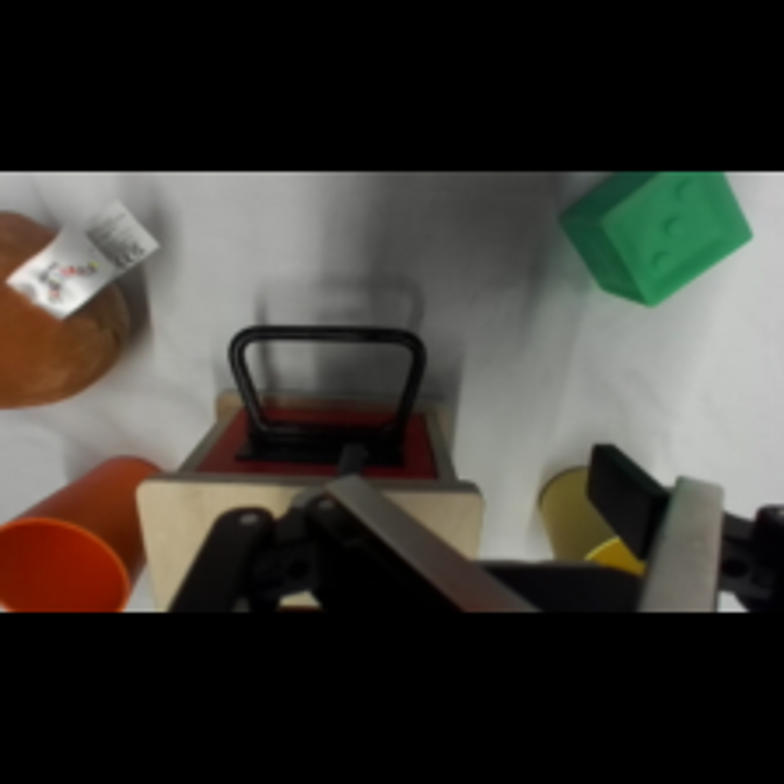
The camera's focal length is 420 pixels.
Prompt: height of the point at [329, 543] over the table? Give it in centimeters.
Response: 18.8 centimetres.

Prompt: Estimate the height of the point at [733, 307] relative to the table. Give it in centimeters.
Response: 0.0 centimetres.

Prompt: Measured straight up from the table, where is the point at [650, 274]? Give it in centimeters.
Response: 5.1 centimetres.

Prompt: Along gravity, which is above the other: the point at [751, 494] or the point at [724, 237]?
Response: The point at [724, 237].

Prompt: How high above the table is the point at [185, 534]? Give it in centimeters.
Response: 10.8 centimetres.

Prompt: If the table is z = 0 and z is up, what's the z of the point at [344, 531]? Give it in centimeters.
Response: 18.8 centimetres.

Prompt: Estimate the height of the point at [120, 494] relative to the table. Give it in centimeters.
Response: 4.2 centimetres.

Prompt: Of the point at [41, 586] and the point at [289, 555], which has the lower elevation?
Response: The point at [41, 586].

